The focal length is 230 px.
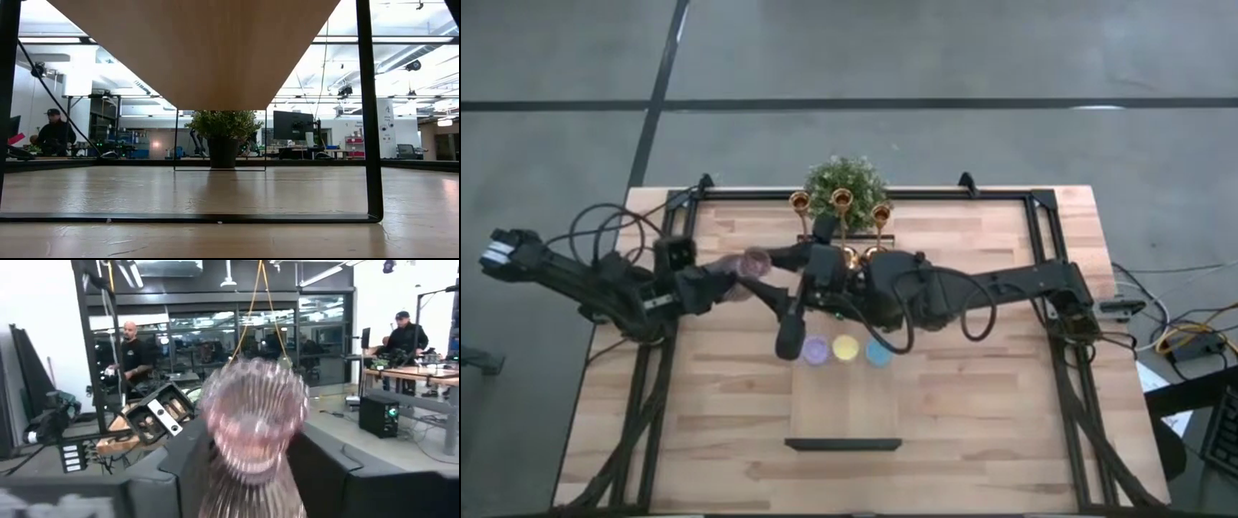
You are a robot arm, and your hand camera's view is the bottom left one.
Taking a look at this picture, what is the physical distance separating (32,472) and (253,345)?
378.5cm

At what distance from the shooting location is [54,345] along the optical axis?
3.117 meters

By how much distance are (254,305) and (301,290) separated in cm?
102.1

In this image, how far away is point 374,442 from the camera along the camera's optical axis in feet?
9.401

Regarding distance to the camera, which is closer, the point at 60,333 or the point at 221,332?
the point at 60,333

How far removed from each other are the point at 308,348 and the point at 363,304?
131.2 centimetres

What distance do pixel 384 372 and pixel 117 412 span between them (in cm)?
320.2

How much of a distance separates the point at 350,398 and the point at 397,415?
1.257m

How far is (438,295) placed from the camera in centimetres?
324.6

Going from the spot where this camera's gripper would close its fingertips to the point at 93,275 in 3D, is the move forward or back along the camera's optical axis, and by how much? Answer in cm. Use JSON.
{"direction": "forward", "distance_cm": 149.2}

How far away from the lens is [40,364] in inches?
123.30

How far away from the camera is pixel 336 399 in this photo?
15.485ft

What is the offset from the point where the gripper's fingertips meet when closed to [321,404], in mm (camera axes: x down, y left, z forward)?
(295, -1777, 4324)

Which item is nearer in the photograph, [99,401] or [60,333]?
[99,401]

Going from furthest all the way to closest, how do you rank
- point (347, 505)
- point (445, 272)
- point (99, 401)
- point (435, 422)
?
1. point (445, 272)
2. point (435, 422)
3. point (99, 401)
4. point (347, 505)

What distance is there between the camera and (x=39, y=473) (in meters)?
2.388

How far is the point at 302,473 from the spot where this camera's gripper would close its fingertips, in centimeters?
3.2

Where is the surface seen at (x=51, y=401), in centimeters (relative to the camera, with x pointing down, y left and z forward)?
(7.7, 106.2, 137.6)

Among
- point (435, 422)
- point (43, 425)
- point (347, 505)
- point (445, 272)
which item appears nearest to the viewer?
point (347, 505)

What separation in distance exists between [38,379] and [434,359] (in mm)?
5287

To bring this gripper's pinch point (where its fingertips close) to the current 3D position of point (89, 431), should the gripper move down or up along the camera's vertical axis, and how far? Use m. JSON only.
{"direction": "down", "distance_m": 0.256}

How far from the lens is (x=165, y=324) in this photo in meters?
4.234

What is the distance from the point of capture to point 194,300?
13.937ft

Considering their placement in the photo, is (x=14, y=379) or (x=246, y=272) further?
(x=246, y=272)

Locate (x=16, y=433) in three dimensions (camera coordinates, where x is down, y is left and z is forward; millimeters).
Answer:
(591, 2773, 3008)

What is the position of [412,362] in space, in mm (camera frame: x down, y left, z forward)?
(-350, -2476, 3091)

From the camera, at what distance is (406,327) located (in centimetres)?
315.6
